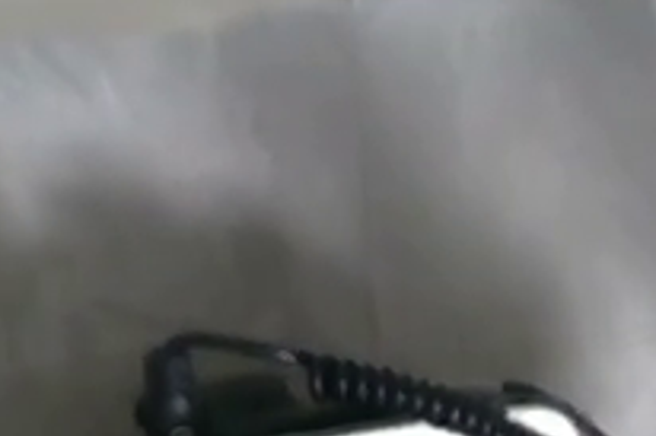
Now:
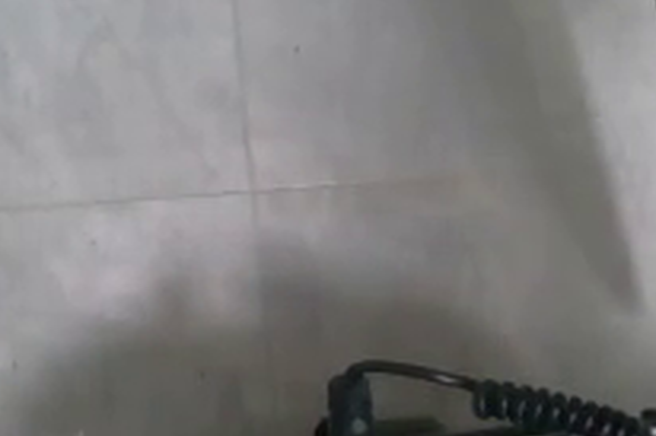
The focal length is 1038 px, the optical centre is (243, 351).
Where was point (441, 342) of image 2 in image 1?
out of view
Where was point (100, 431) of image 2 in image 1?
out of view
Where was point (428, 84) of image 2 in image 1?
[558, 243]
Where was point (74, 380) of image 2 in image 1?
out of view
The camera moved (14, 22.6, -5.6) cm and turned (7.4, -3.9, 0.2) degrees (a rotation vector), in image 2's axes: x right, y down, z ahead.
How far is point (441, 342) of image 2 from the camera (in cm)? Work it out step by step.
Match in image 1: out of view, so can't triangulate
Estimated depth ≈ 81.1 cm
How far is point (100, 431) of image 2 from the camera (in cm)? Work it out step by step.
Match in image 1: out of view, so can't triangulate
Estimated depth ≈ 76.3 cm
